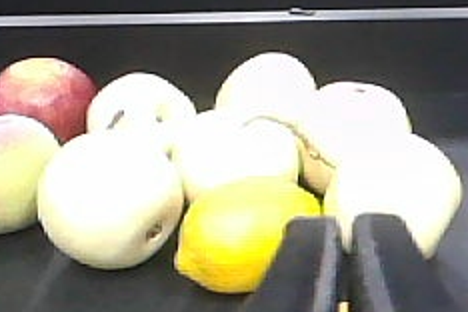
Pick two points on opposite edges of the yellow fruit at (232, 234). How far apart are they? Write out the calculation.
True span ≈ 7.7 cm
Edges: (194, 281), (280, 179)
Span in the image = √((280 - 194)² + (281 - 179)²) = 133 px
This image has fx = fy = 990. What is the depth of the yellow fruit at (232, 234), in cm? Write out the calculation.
Distance = focal length × true span / span in the image = 990 × 7.7 / 133 = 57.3 cm
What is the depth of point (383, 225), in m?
0.111
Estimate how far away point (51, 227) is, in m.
0.590
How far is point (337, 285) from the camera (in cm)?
9.9
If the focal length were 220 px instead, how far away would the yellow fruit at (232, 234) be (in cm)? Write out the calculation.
Distance = focal length × true span / span in the image = 220 × 7.7 / 133 = 12.7 cm
